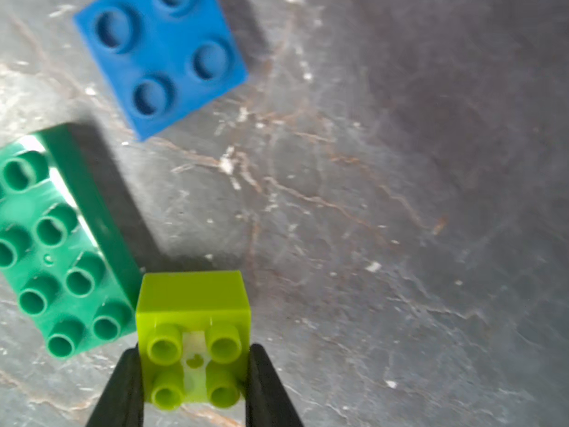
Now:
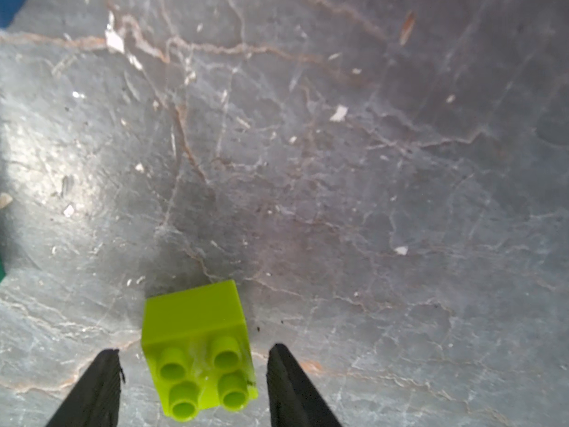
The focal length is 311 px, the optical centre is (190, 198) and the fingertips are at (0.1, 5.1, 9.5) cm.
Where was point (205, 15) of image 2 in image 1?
[297, 170]
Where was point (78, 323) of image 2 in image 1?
[109, 360]
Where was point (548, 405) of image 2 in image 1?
out of view
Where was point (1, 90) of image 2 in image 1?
[129, 170]
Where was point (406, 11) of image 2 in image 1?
[442, 213]
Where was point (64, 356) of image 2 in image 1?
[85, 383]
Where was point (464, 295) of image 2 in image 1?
out of view
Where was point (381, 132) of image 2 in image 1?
[401, 290]
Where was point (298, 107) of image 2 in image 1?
[344, 253]
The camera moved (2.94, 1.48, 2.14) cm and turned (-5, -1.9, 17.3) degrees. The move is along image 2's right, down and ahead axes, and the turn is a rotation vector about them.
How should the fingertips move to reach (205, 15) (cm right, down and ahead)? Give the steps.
In image 1: (297, 170)
Lens distortion: small, but non-square pixels can throw off triangulation
Depth ~ 7.8 cm
Right of the camera ~ 0.4 cm
Down from the camera ~ -4.3 cm
Offset = (right, down, depth) - fingertips = (0.4, -4.3, 7.8) - (0.1, 5.1, 9.5) = (0.3, -9.4, -1.7) cm
Would closing now pinch that exact spot? no
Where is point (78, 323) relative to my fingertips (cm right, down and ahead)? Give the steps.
In image 1: (109, 360)
Lens distortion: small
With the camera's turn undone = (109, 360) rotated by (5, 1.9, -17.3) degrees = (168, 341)
Disparity in x = 168 - 78 = 90 px
Pixels from centre = 168 - 190 = -22 px
Depth = (focal length * move right - pixels from centre * move ahead) / disparity = (311 * 2.94 - (-22) * 2.14) / 90 = (914.34 - (-47.08)) / 90 = 961.42 / 90 = 10.7 cm
Right of the camera ~ -3.9 cm
Down from the camera ~ 4.0 cm
Offset = (right, down, depth) - fingertips = (-3.9, 4.0, 10.7) - (0.1, 5.1, 9.5) = (-4.0, -1.1, 1.2) cm
Would closing now pinch that exact spot? maybe
